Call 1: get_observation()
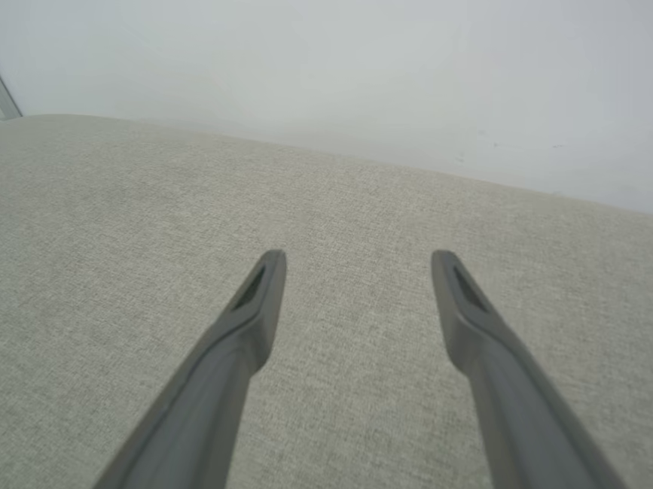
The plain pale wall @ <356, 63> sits 465 millimeters from the camera.
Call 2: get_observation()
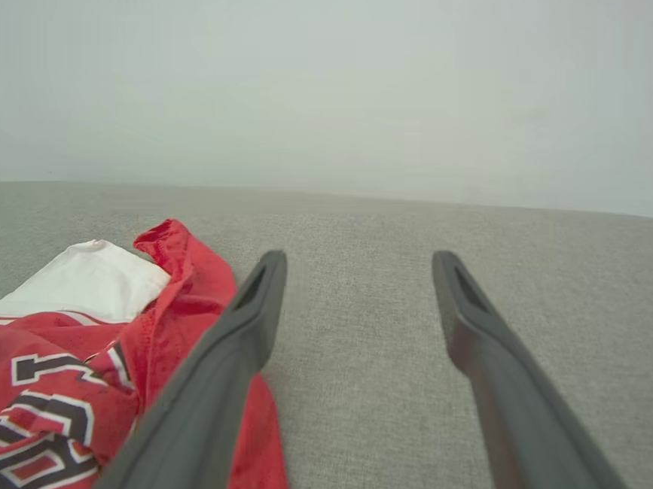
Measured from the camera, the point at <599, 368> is 232 millimeters away.
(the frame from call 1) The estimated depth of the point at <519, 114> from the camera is 417 millimeters.
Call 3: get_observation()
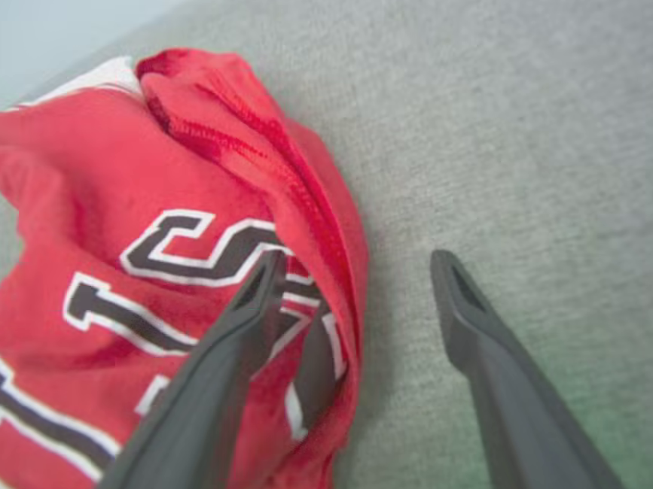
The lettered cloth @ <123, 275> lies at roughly 105 millimeters from the camera.
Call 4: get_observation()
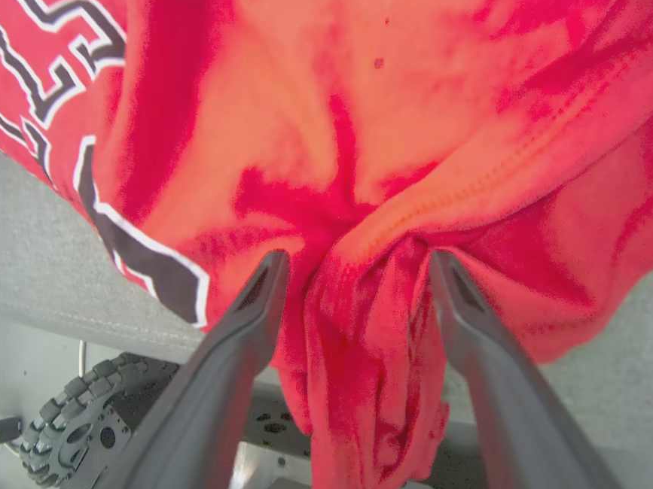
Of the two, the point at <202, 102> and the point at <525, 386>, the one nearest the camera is the point at <525, 386>.
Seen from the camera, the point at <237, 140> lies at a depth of 132 millimeters.
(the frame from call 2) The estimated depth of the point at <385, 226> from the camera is 391 millimeters.
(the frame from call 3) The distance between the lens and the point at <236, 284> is 110 millimeters.
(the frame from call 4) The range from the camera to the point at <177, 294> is 141 millimeters.
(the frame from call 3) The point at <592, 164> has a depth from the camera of 105 millimeters.
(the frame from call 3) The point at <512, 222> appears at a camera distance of 106 millimeters.
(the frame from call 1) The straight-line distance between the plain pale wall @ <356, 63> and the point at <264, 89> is 153 millimeters.
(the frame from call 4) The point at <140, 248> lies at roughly 147 millimeters from the camera.
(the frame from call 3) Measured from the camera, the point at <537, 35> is 132 millimeters away.
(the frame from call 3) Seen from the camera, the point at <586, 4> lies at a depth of 130 millimeters.
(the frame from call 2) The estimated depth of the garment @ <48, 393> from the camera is 158 millimeters.
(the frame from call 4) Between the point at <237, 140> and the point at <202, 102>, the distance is 25 millimeters.
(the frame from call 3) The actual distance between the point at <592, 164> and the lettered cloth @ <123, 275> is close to 141 millimeters.
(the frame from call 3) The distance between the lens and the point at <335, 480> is 100 millimeters.
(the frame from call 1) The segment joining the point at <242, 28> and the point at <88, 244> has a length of 381 millimeters.
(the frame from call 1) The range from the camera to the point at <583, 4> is 330 millimeters.
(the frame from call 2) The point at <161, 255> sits 332 millimeters from the camera.
